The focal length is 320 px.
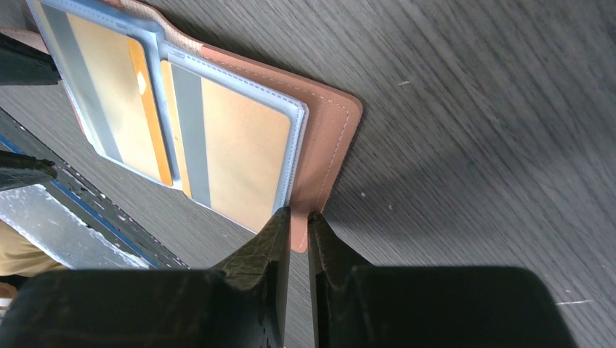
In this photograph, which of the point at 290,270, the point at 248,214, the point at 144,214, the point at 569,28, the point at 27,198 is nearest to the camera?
the point at 569,28

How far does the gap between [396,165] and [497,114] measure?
0.117ft

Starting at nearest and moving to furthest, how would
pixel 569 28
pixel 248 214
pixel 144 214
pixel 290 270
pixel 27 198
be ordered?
pixel 569 28, pixel 248 214, pixel 290 270, pixel 144 214, pixel 27 198

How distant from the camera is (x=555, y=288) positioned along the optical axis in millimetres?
115

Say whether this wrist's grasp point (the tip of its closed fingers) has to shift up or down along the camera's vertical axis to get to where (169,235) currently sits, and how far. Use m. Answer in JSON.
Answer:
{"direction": "down", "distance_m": 0.031}

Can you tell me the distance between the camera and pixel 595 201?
0.290 feet

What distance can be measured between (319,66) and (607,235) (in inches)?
3.97

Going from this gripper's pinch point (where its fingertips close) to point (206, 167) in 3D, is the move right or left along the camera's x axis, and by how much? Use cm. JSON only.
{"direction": "left", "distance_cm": 4.2}

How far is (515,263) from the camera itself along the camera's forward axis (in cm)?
11.6

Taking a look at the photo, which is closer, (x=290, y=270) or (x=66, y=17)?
(x=66, y=17)

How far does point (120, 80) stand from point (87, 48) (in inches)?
0.68

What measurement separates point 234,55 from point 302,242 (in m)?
0.10

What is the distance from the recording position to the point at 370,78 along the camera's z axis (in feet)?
0.31

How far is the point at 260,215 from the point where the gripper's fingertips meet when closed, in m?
0.02

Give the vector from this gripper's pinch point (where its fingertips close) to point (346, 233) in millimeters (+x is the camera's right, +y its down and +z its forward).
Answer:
(23, 8, 1)

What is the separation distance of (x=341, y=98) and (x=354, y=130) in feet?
0.04

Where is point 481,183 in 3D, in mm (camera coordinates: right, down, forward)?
(57, 2, 101)

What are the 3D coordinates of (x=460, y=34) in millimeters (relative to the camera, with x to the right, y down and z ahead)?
(39, -36, 77)

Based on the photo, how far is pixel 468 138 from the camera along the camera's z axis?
3.67 inches

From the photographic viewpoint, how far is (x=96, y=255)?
0.43m

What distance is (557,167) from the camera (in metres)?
0.09

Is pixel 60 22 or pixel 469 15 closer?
pixel 469 15

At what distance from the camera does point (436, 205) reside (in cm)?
11.5

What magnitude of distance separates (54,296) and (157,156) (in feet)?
0.46

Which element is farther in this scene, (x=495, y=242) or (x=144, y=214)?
(x=144, y=214)

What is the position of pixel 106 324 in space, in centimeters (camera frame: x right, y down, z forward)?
(-1.9, 1.4, 3.0)

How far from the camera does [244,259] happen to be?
0.279ft
